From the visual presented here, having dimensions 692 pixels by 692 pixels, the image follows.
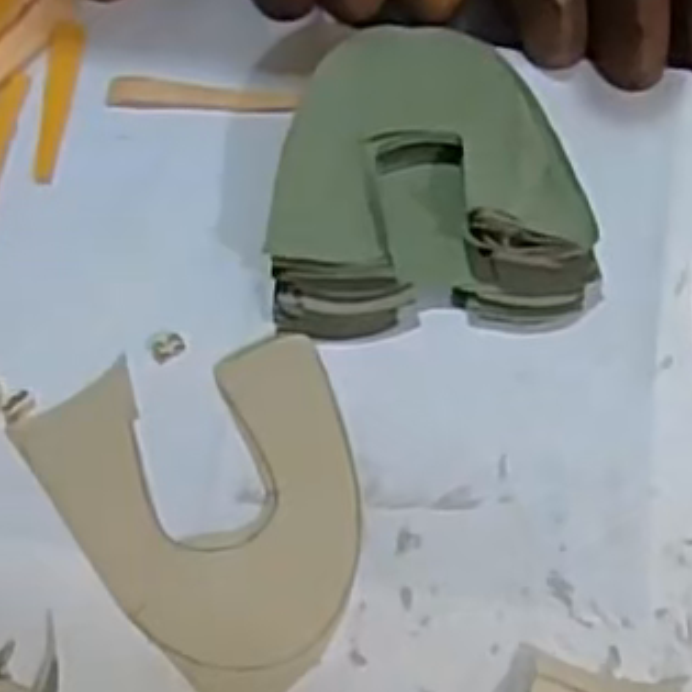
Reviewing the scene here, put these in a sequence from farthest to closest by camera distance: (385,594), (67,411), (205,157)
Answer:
(205,157) → (67,411) → (385,594)

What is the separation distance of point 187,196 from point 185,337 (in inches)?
3.81

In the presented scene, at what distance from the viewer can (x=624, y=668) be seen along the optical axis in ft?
1.91

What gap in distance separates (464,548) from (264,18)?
1.243ft

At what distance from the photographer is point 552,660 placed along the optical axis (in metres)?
0.59

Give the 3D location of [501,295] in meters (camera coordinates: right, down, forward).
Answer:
(0.084, -0.027, 0.682)

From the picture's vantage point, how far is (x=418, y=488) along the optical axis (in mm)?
639

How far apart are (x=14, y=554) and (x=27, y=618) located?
3.6 cm

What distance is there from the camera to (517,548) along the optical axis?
62.0 centimetres

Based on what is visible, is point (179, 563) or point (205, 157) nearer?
point (179, 563)

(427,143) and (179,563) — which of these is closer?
(179,563)

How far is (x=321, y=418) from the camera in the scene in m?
0.66

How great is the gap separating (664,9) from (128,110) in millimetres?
325

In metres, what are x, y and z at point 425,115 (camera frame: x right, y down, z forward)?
(0.044, -0.127, 0.710)

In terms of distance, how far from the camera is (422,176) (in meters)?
0.72

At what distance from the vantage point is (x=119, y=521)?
0.64 metres

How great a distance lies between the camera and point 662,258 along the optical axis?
70.3cm

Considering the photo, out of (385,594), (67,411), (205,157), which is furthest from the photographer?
(205,157)

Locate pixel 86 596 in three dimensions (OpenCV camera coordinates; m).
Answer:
(-0.126, 0.122, 0.620)

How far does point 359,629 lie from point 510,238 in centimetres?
21.5

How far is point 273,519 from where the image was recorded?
2.078ft

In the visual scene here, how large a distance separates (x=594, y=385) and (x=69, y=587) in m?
0.29

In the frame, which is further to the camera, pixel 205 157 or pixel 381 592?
pixel 205 157
